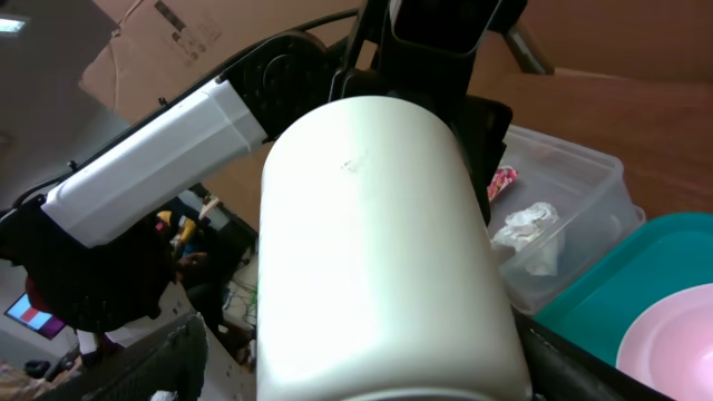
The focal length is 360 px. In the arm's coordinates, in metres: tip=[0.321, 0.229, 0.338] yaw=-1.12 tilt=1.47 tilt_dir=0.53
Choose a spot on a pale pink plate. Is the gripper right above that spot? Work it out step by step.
Pale pink plate: pixel (664, 357)
Where the gripper would land: (352, 331)
Error right in the picture ≈ 0.086 m
Error up in the picture ≈ 0.137 m (measured parallel to the ground, though from here the point appears below the landing spot)
Picture right, in the arm's axes = (cos(yaw), sin(yaw)) = (cos(-1.12), sin(-1.12)) = (0.436, -0.900)
Picture up, in the arm's axes = (-sin(yaw), cos(yaw)) = (0.900, 0.436)
Move = error right × picture right + error up × picture up = 0.086 × (0.436, -0.900) + 0.137 × (0.900, 0.436) = (0.161, -0.018) m
Target = tip + move = (0.321, 0.229) + (0.161, -0.018) = (0.482, 0.211) m
Distance to move = √(0.161² + (-0.018)²) = 0.162 m
Lined up (within 0.02 m)? 0.162 ≥ 0.02, so no
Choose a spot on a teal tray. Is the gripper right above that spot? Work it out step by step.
Teal tray: pixel (660, 263)
Where the gripper would land: (352, 331)
Error right in the picture ≈ 0.143 m
Error up in the picture ≈ 0.232 m
Picture right, in the arm's axes = (cos(yaw), sin(yaw)) = (cos(-1.12), sin(-1.12)) = (0.436, -0.900)
Picture up, in the arm's axes = (-sin(yaw), cos(yaw)) = (0.900, 0.436)
Move = error right × picture right + error up × picture up = 0.143 × (0.436, -0.900) + 0.232 × (0.900, 0.436) = (0.271, -0.028) m
Target = tip + move = (0.321, 0.229) + (0.271, -0.028) = (0.592, 0.201) m
Distance to move = √(0.271² + (-0.028)²) = 0.272 m
Lined up (within 0.02 m)? 0.272 ≥ 0.02, so no
